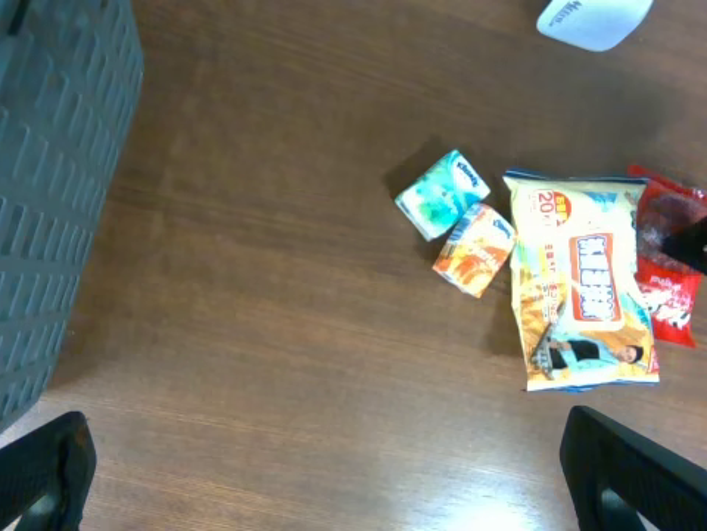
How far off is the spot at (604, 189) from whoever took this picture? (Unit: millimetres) 451 mm.
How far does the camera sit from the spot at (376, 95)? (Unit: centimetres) 47.7 cm.
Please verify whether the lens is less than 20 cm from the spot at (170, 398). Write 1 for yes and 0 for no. 0
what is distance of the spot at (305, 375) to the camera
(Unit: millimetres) 447 mm.
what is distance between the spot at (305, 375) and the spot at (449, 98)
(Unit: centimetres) 31.1 cm.
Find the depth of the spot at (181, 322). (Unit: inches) 16.9 in.
